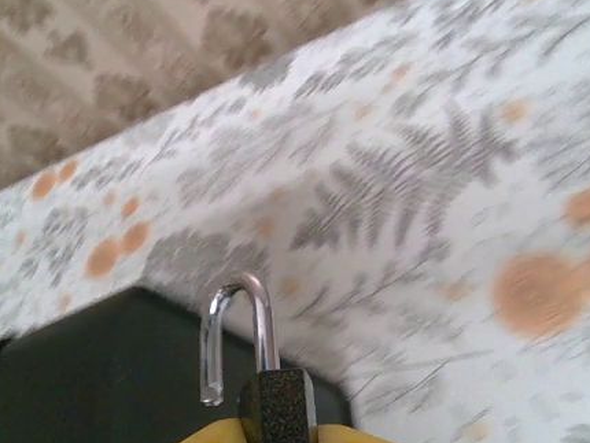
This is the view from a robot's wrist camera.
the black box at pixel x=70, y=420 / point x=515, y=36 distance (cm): 35.3
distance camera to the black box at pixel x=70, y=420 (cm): 16.2
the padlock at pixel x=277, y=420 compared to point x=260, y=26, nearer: padlock at pixel x=277, y=420
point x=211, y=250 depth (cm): 42.0
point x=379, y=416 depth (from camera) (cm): 29.2
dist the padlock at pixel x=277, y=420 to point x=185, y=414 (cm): 10.8
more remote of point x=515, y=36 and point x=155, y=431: point x=515, y=36
